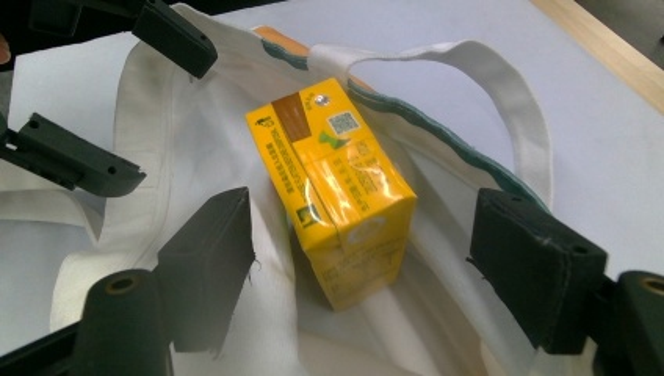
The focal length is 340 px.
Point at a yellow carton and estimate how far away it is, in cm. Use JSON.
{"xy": [346, 195], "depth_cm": 11.0}
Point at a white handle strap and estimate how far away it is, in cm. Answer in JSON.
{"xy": [469, 55], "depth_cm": 18.5}
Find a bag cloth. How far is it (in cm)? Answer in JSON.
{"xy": [434, 326], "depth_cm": 19.0}
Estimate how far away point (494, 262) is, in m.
0.09
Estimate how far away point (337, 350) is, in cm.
15.9
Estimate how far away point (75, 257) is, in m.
0.15
